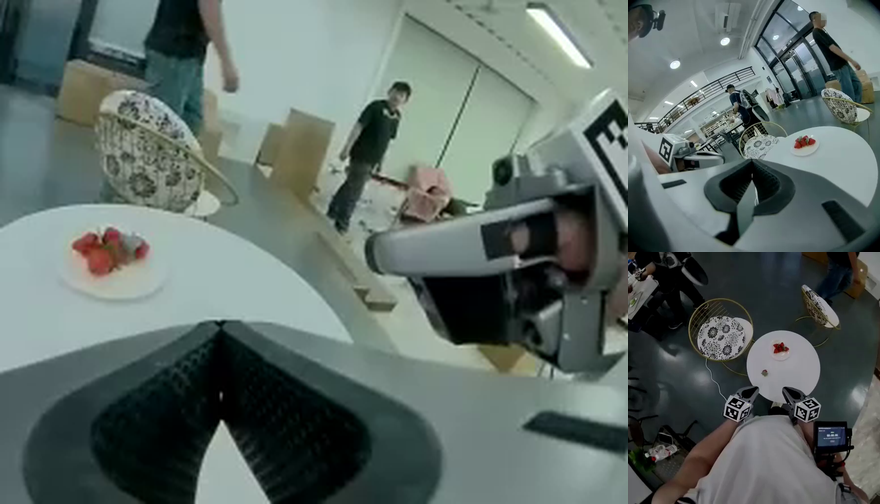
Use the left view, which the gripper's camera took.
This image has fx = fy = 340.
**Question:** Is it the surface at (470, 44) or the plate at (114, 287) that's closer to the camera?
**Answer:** Comparing the surface at (470, 44) with the plate at (114, 287), the nearer to the camera is the plate at (114, 287).

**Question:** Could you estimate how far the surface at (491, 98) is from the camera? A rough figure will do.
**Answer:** The surface at (491, 98) has a depth from the camera of 4.9 meters.

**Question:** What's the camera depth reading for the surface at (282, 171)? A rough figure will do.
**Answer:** The surface at (282, 171) lies at roughly 3.6 meters from the camera.

